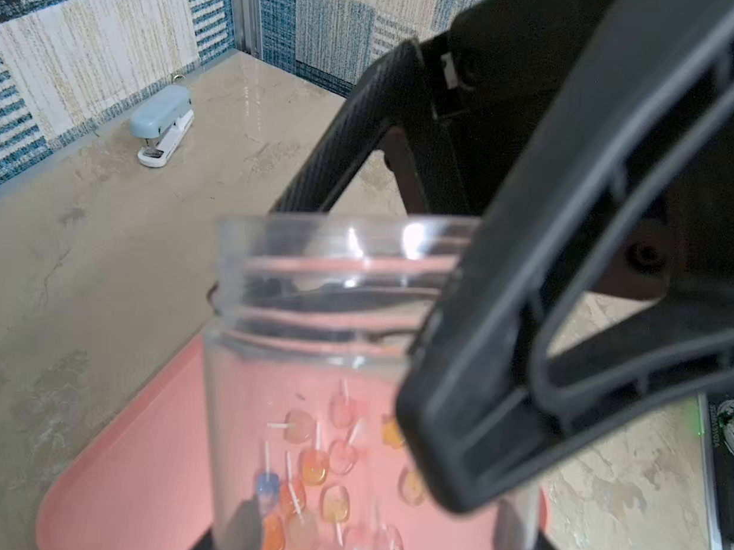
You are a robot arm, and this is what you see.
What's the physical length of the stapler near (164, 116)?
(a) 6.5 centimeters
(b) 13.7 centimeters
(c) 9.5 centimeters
(c) 9.5 centimeters

